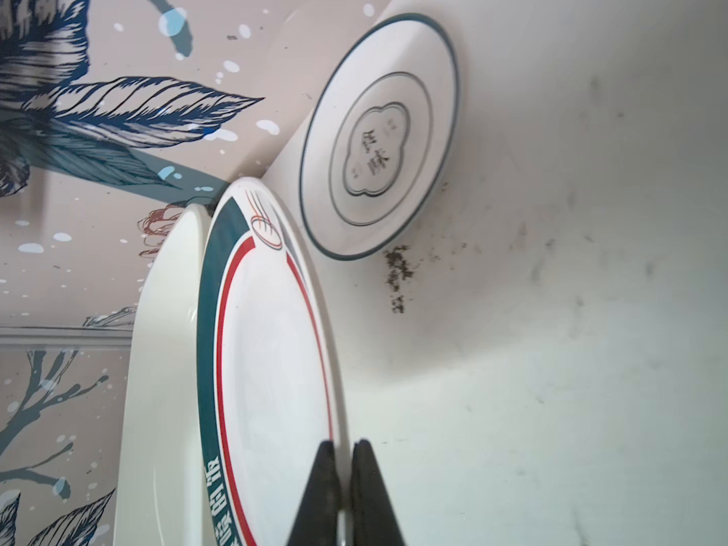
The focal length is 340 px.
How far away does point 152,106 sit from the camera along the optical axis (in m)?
0.358

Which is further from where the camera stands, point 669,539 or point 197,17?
point 197,17

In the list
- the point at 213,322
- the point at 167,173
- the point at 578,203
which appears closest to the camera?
the point at 578,203

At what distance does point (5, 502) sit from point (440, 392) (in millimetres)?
930

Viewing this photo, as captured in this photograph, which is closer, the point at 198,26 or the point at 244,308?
the point at 244,308

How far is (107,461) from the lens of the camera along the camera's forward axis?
2.507ft

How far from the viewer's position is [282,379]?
153 mm

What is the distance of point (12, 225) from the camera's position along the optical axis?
466 millimetres

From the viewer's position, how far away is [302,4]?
30.1 centimetres

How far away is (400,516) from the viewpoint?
0.227 m

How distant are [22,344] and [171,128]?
28.09 inches

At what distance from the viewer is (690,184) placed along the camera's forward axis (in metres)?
0.144

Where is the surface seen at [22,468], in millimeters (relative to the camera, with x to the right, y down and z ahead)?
(-702, 373, 670)

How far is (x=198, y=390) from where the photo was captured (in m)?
0.223

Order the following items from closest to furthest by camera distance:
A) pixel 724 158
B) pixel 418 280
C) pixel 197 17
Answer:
pixel 724 158 → pixel 418 280 → pixel 197 17

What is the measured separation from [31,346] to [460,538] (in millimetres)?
980

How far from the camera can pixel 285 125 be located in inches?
16.00

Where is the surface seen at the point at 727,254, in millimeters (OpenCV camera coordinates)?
(134, -7, 135)

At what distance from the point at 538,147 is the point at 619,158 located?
0.125 ft

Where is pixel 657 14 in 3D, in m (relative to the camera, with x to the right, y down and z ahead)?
(0.130, -0.108, 0.158)

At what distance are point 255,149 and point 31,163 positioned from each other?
27.0 cm

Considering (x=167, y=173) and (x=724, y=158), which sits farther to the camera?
(x=167, y=173)
